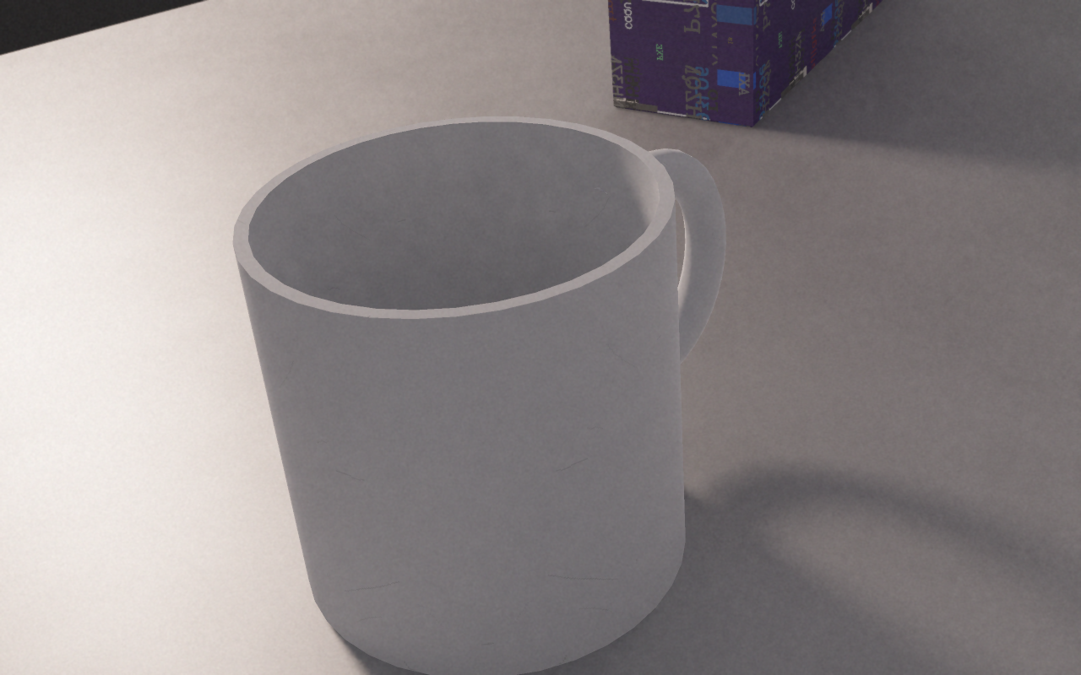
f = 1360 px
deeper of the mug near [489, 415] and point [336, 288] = point [336, 288]
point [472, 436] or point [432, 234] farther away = point [432, 234]
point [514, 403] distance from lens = 24.5 cm
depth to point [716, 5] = 48.3 cm
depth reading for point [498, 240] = 32.0 cm
